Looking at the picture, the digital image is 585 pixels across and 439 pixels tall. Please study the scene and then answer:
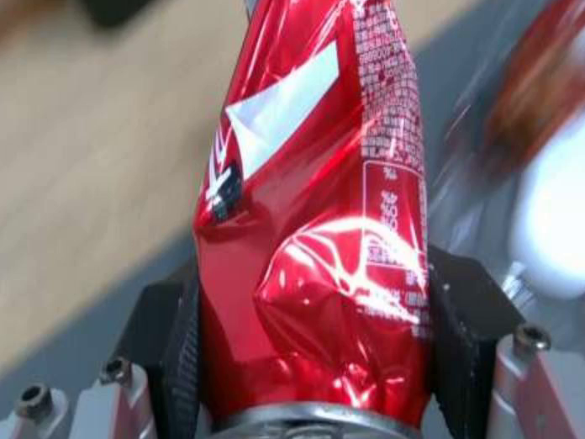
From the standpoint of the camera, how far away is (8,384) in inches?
7.99

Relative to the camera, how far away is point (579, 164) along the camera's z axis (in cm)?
17.7

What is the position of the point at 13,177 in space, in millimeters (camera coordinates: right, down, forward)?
(-182, -21, 255)

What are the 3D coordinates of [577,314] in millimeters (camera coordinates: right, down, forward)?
(108, 27, 158)

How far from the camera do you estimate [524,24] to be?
0.704ft

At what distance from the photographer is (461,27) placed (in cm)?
22.1

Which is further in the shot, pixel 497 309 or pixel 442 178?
pixel 442 178

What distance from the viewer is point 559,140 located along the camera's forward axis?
0.182 m

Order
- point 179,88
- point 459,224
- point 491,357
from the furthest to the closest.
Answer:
point 179,88
point 459,224
point 491,357

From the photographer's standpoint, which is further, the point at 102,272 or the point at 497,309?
the point at 102,272

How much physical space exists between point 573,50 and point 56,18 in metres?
0.325

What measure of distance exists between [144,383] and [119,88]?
8.56 inches

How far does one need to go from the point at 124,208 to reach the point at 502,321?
197 mm

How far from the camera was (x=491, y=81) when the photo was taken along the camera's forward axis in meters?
0.206

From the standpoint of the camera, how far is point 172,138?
0.779ft

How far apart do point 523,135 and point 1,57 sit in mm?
341

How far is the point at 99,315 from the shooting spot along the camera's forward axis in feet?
0.678
